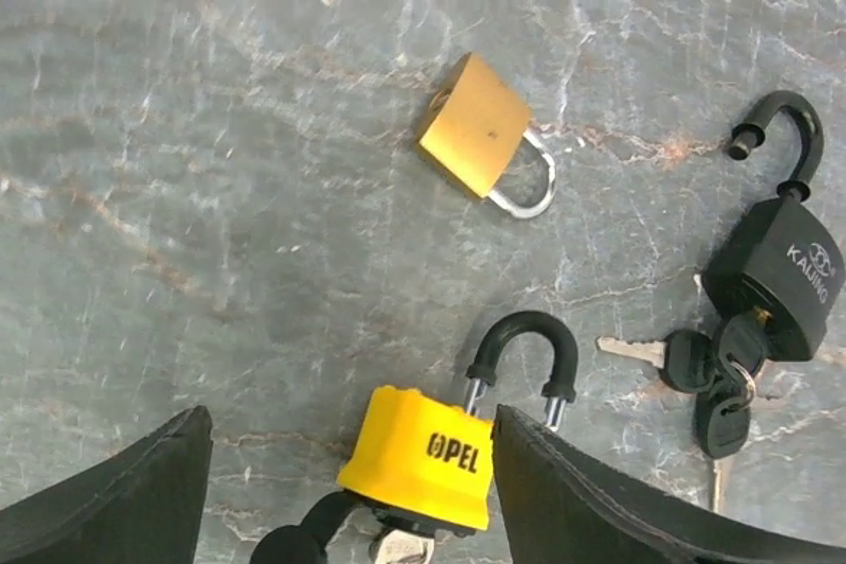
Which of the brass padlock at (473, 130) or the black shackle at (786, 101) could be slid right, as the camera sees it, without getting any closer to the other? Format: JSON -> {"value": "the black shackle"}
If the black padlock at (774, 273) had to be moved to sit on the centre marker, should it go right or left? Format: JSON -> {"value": "left"}
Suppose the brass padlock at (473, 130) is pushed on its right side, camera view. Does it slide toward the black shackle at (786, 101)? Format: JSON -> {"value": "no"}
